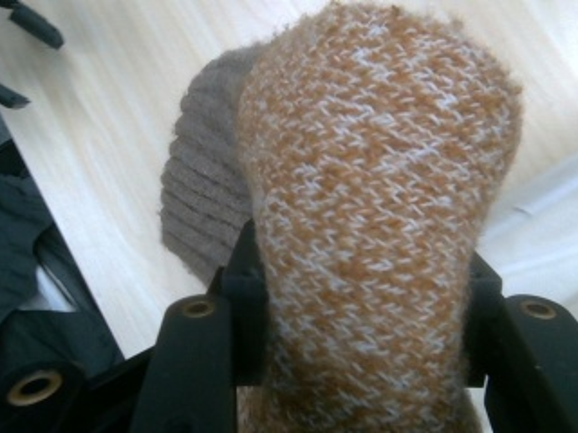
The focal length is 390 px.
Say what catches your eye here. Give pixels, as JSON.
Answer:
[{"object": "ribbed grey-brown cuff", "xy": [201, 217]}]

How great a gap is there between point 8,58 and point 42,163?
0.366ft

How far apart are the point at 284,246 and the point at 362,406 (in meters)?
0.033

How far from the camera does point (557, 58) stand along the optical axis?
1.152ft

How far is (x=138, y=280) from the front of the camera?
1.180 ft

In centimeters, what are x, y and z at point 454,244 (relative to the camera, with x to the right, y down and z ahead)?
(3.1, 0.5, 7.2)

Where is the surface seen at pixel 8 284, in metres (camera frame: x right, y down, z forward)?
(-0.306, 0.074, 0.440)

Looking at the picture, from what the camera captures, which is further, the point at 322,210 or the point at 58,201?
the point at 58,201

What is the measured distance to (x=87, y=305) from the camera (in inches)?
17.21

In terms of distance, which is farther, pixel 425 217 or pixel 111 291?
pixel 111 291

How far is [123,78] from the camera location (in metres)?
0.380

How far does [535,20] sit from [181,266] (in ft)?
1.313

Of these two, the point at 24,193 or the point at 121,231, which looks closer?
the point at 121,231

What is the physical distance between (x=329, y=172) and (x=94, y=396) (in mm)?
54

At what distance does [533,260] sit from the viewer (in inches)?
13.13

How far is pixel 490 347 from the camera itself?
7.6 centimetres

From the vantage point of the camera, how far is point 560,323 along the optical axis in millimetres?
68

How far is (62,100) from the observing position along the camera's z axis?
382mm
